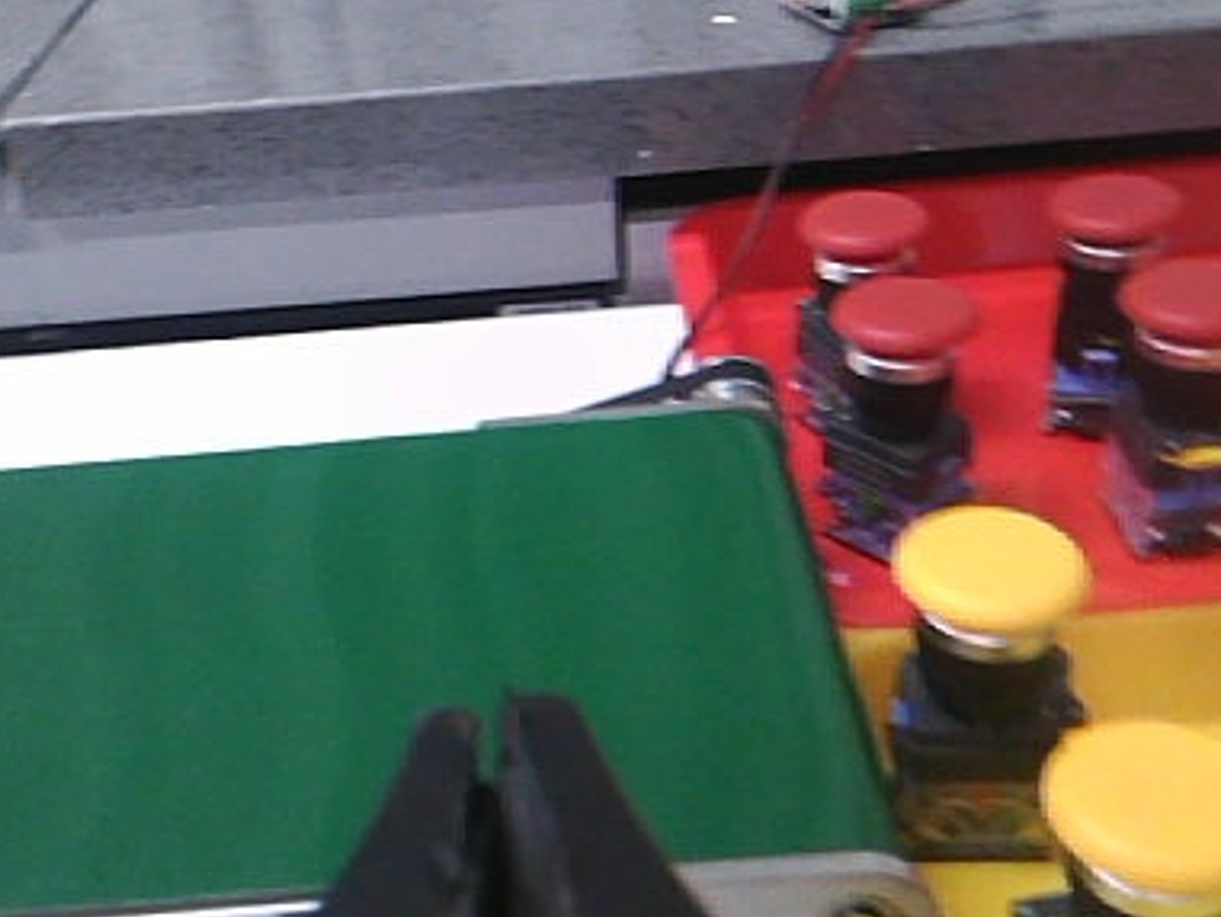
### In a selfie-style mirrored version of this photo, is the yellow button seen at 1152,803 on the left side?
yes

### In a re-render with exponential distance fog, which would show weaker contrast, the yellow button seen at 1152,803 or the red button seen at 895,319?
the red button

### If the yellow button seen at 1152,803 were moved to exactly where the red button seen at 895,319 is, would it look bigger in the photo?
no

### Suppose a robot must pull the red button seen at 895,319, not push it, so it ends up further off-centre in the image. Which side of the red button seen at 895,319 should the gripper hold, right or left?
right

